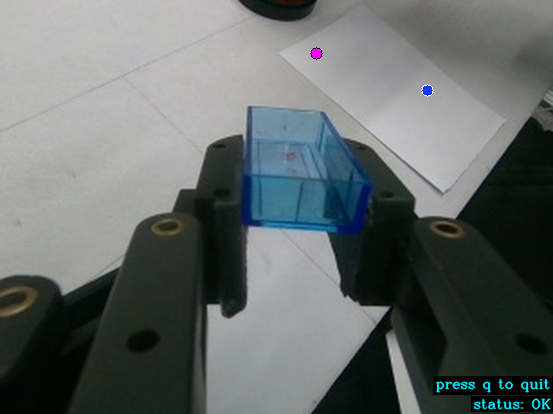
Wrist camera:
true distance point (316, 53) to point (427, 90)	9 centimeters.
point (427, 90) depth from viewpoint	30 centimeters.
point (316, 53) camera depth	29 centimeters.
